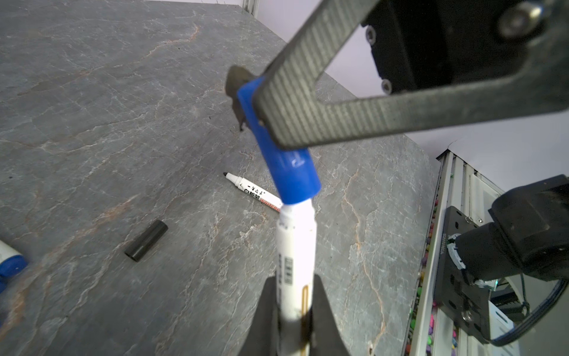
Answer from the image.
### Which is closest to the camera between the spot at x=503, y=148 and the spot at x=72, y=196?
Looks like the spot at x=72, y=196.

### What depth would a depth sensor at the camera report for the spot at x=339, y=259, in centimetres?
Roughly 23.9 centimeters from the viewpoint.

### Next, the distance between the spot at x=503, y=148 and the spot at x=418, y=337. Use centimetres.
Roughly 49.3 centimeters in a straight line.

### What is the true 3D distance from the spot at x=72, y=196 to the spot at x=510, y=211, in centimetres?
Straight line: 46.0 centimeters.

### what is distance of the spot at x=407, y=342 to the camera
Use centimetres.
About 21.5 centimeters.

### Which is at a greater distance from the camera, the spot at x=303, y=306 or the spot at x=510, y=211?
Looks like the spot at x=510, y=211.

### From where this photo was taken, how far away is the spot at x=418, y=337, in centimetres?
Around 22.3 centimeters.

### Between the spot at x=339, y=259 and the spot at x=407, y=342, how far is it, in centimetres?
Straight line: 10.3 centimeters.

